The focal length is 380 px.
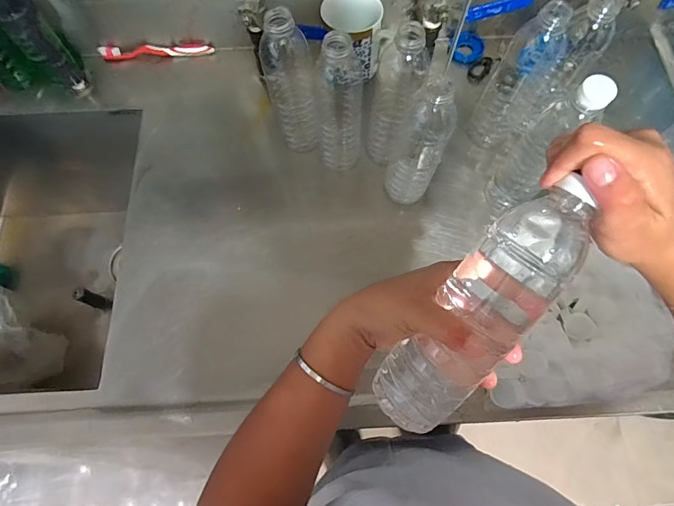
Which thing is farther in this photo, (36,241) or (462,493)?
(36,241)

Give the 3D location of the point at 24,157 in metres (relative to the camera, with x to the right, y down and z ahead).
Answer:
(-0.704, -0.215, 0.861)

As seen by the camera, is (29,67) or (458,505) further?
(29,67)

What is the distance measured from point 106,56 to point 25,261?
55.0cm

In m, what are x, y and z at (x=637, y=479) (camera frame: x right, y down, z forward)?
(0.929, 0.699, 1.183)

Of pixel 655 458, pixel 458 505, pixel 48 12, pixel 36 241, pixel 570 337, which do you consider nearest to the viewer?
pixel 458 505

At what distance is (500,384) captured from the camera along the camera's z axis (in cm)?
45.3

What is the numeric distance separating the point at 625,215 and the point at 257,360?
0.42 m

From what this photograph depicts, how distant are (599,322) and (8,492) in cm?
65.3

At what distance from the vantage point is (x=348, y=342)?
0.30 meters

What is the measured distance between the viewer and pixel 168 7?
607mm

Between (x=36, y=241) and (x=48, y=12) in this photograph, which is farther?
(x=36, y=241)

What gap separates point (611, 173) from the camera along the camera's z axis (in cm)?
21.1

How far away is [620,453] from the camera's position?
1213 mm

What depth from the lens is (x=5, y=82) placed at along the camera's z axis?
2.045 ft

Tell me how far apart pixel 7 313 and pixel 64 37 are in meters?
0.46

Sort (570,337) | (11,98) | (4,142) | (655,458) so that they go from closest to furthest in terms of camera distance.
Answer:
(570,337), (11,98), (4,142), (655,458)

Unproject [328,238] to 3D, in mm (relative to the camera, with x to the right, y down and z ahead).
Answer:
(-12, -22, 558)

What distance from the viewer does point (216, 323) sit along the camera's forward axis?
0.51 metres

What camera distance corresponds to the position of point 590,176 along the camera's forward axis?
0.706 ft

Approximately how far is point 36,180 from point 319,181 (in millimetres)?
747

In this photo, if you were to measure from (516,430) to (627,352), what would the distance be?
95.6 cm

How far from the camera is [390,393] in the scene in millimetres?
292
